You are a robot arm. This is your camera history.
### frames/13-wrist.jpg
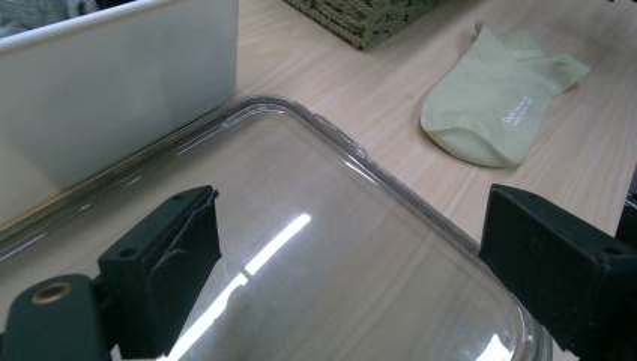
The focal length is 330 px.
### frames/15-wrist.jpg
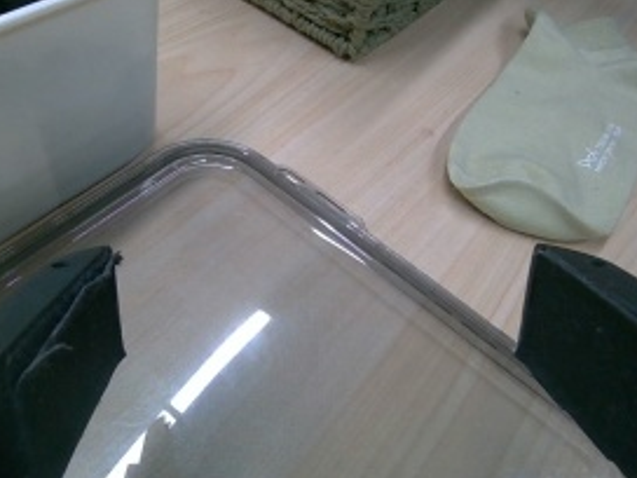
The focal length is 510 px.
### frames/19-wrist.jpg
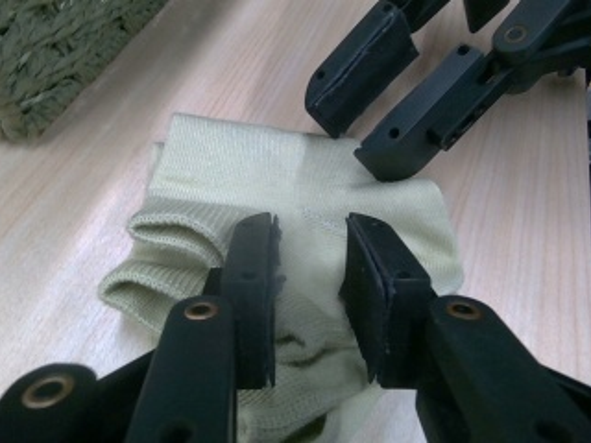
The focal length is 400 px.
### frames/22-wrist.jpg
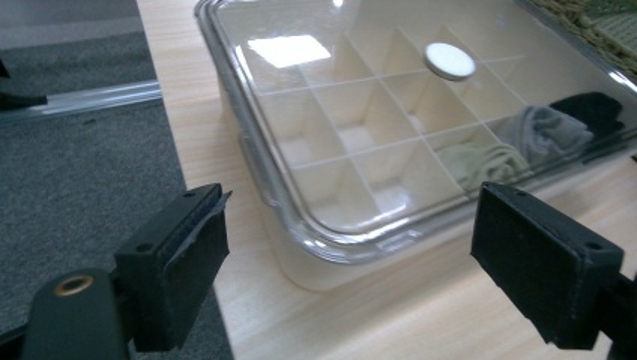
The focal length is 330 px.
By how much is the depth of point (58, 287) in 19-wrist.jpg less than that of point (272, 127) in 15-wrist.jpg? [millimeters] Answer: 110
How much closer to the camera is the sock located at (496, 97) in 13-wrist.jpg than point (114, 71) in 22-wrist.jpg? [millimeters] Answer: 926
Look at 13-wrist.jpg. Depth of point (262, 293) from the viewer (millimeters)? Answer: 140
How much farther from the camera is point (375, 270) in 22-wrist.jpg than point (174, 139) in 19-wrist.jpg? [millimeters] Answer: 102
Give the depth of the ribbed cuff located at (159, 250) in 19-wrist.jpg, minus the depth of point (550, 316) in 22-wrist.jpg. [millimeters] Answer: 25
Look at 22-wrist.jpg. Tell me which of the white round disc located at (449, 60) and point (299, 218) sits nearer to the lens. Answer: point (299, 218)
